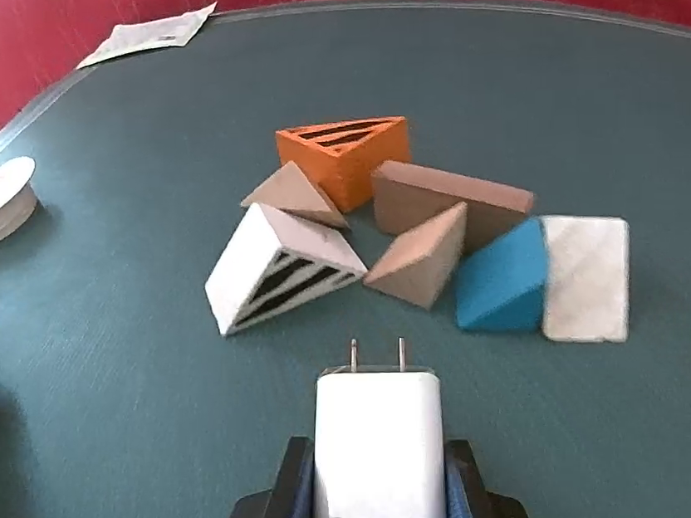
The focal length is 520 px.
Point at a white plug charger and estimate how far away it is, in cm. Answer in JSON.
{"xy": [380, 508], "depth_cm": 10.1}
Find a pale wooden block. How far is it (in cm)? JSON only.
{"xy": [588, 249], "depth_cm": 16.0}
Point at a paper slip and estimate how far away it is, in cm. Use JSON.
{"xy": [164, 31], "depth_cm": 44.5}
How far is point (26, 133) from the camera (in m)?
0.35
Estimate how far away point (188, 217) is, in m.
0.23
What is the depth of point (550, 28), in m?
0.37
